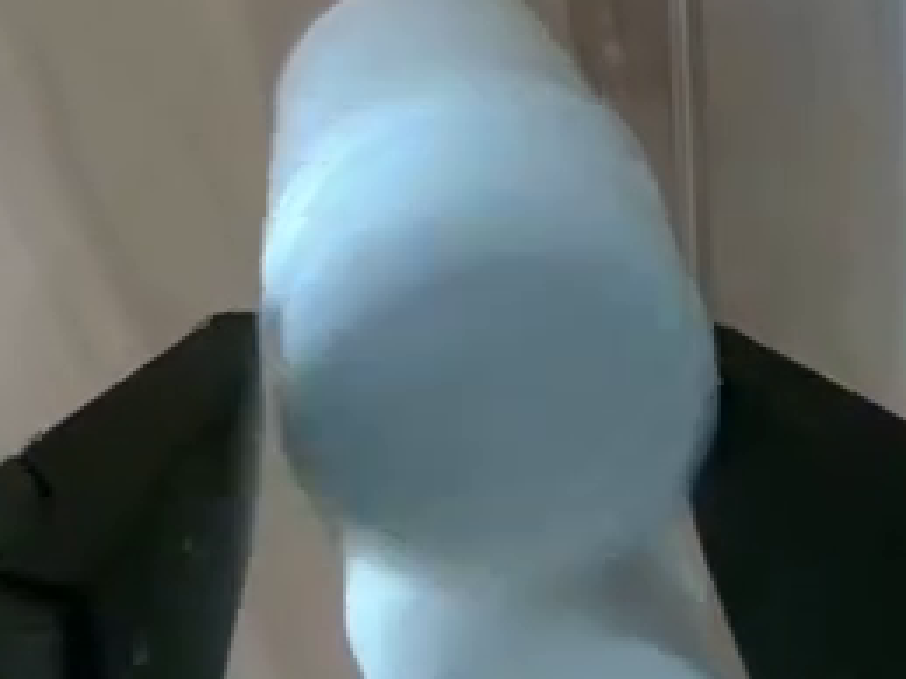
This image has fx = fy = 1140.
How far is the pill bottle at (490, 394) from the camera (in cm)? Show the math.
Real size ≈ 3.6 cm
Edge pixels: (276, 411), (715, 377)
Size in pixels = √((715 − 276)² + (411 − 377)²) = 440 px
Depth = focal length × real size / size in pixels = 1140 × 3.6 / 440 = 9.3 cm
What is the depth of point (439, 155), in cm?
9.2
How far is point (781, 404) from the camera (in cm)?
8.8
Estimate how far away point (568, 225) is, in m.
0.09
